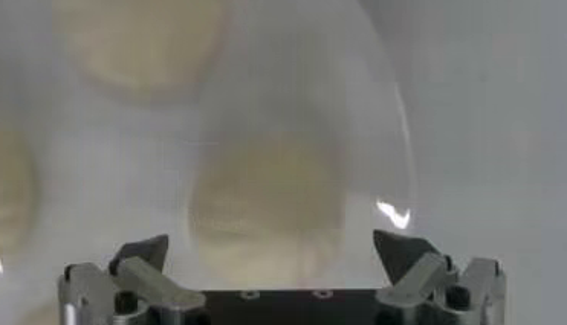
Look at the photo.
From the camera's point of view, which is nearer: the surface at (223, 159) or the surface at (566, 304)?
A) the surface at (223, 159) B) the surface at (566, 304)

A

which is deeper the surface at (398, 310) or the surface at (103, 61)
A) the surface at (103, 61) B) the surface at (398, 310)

A

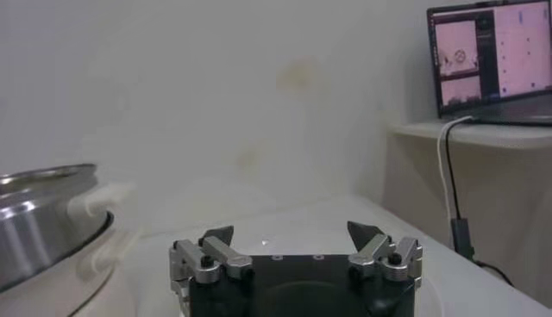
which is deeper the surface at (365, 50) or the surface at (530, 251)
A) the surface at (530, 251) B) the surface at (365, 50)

A

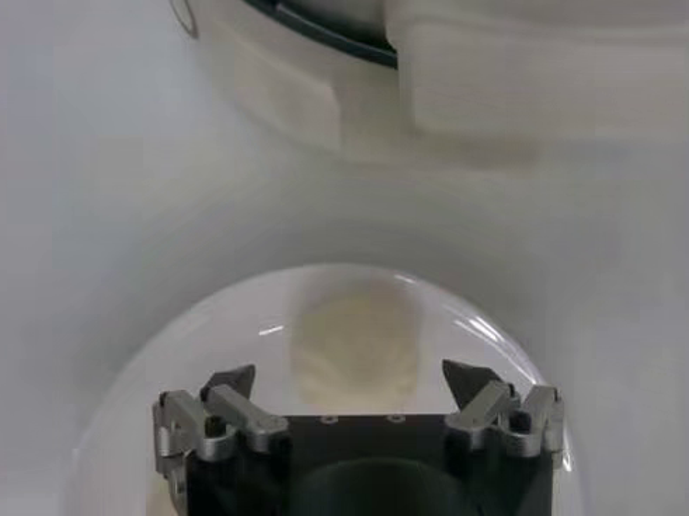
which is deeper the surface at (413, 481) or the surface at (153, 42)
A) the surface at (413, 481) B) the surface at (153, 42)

B

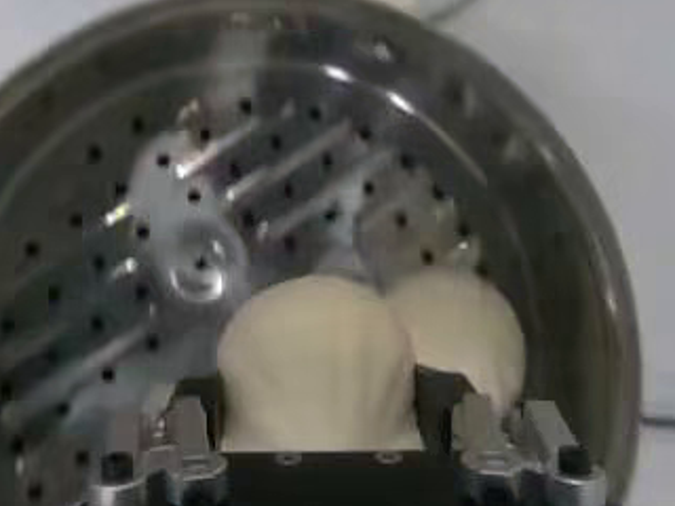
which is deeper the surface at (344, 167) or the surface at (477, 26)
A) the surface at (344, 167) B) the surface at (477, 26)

B

